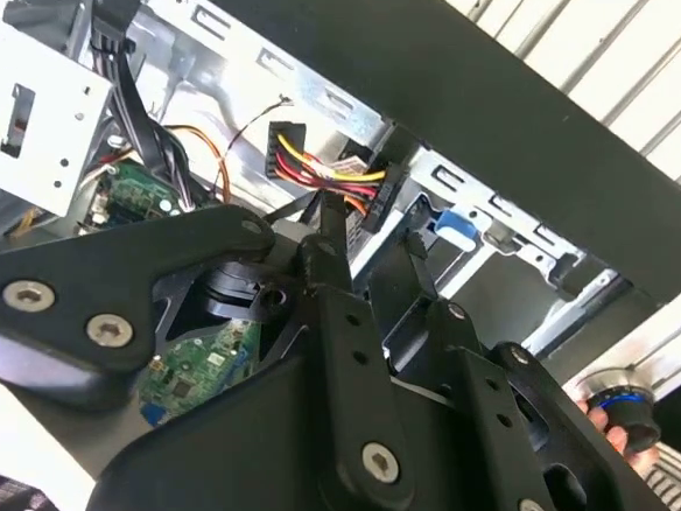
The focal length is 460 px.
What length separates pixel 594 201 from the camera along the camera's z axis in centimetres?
16.2

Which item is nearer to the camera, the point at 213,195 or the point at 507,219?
the point at 507,219

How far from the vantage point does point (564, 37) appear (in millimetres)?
296

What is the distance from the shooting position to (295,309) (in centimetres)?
10.6

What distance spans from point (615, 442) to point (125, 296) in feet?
1.452

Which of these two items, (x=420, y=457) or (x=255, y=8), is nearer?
(x=420, y=457)

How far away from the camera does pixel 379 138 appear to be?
159 millimetres

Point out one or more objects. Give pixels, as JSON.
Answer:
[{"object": "black disk wire connector", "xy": [384, 198]}]

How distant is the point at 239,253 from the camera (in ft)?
0.335

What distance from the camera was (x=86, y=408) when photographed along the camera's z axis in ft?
0.208

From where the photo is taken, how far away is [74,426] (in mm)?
61

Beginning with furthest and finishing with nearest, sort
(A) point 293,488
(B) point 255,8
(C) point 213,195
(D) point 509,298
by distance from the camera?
(C) point 213,195
(D) point 509,298
(B) point 255,8
(A) point 293,488

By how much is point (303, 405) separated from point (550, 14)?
30.9 centimetres

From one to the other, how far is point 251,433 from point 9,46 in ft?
0.522

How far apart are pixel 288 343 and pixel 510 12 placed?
0.282 metres

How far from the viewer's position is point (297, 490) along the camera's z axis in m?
0.061

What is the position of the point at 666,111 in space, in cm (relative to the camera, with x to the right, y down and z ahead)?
(22.3, -9.9, 31.8)

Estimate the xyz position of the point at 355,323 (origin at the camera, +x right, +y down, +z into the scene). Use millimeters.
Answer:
(3, 13, 91)
